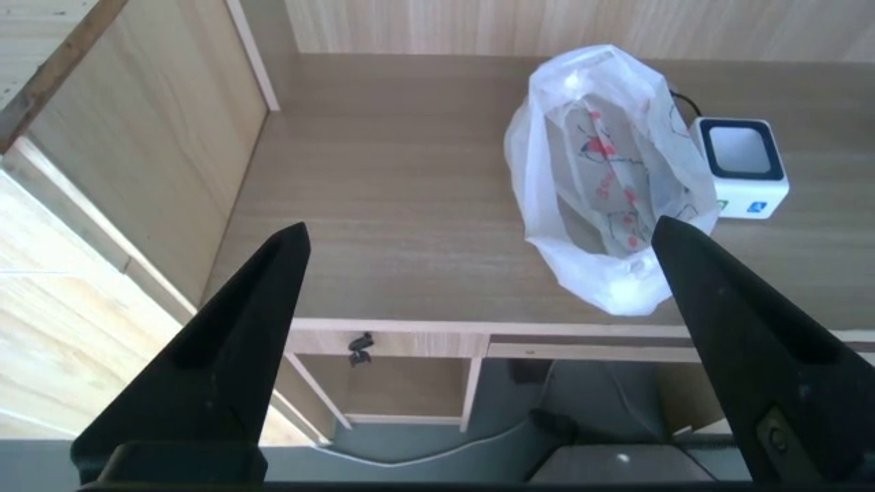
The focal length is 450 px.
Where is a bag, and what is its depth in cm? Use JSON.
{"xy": [609, 166], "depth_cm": 57.3}
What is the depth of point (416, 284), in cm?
48.2
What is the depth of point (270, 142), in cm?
59.8
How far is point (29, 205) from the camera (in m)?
0.288
